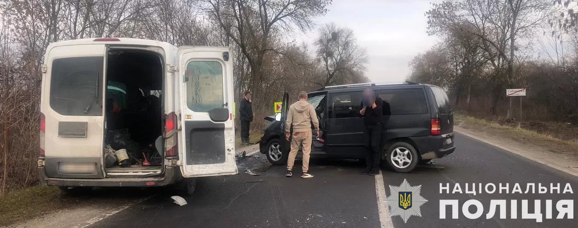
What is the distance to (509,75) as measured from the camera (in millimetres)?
28844

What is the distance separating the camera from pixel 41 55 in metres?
9.82

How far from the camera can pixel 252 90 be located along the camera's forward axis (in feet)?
68.2

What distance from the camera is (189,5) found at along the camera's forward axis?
17.9 m

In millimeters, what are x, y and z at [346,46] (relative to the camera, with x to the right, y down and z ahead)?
(9540, -11181, 61938)

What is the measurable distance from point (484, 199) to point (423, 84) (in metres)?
2.64

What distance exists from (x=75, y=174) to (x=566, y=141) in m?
16.6

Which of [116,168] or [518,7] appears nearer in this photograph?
[116,168]

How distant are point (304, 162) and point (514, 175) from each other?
390cm

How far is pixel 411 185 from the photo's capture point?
6.24 metres

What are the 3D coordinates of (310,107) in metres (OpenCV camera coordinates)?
(0.41, -0.12, 7.02)

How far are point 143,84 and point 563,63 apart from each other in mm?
30453

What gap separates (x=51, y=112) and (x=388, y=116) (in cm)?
561

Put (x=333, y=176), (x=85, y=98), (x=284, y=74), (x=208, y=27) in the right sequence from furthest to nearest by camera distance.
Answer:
(x=284, y=74) > (x=208, y=27) > (x=333, y=176) > (x=85, y=98)

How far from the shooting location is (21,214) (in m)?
4.79

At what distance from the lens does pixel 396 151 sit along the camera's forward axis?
727 centimetres

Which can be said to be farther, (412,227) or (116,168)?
(116,168)

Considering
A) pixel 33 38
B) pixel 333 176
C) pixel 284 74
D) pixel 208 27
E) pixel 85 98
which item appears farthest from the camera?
pixel 284 74

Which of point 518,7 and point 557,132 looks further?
point 518,7

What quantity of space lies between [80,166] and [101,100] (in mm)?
914

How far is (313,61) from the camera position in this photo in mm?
44219

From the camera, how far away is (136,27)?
48.8ft

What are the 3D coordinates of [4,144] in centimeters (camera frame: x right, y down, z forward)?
(-433, 47, 569)
